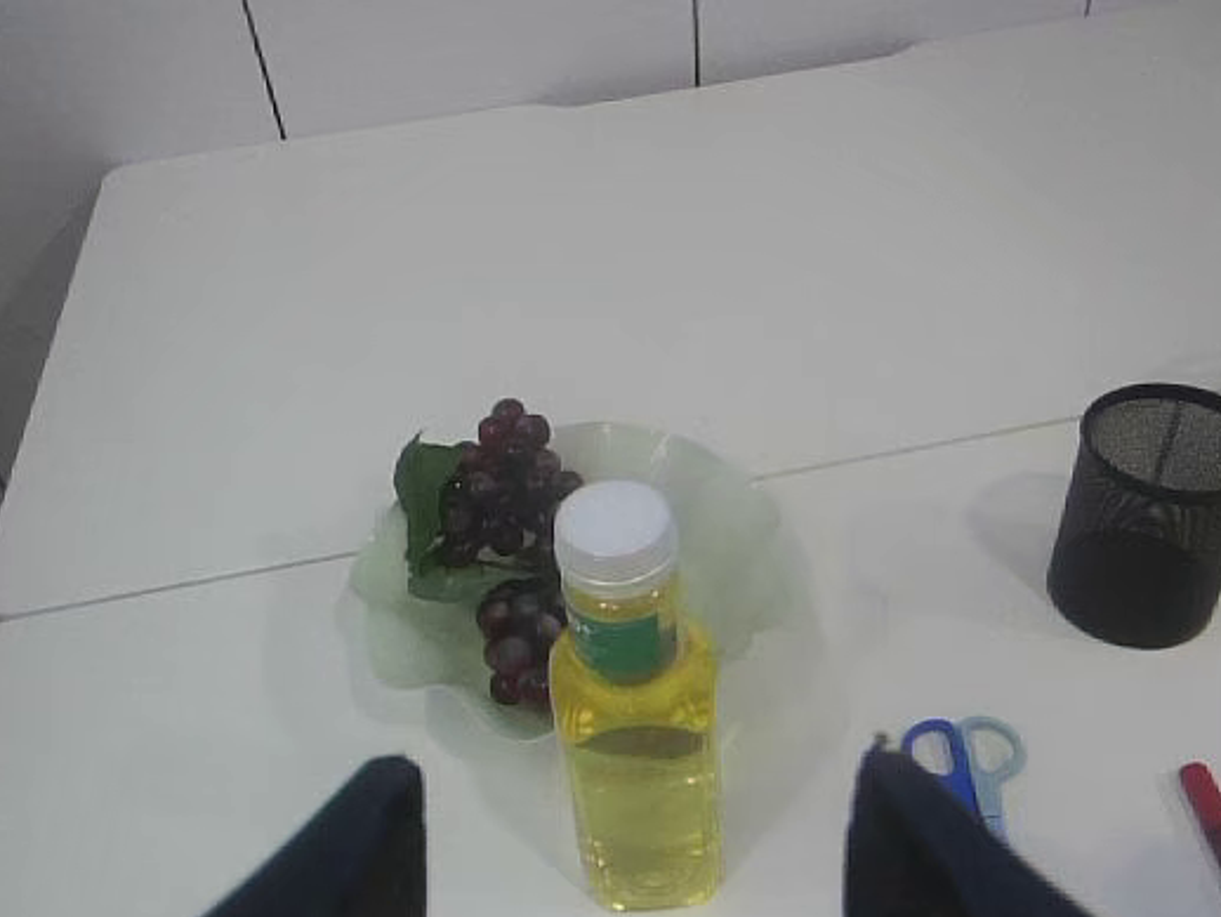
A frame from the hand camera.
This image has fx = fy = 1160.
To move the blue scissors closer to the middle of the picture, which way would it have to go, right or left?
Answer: left
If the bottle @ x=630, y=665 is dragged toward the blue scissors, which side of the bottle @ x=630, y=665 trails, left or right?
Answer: left
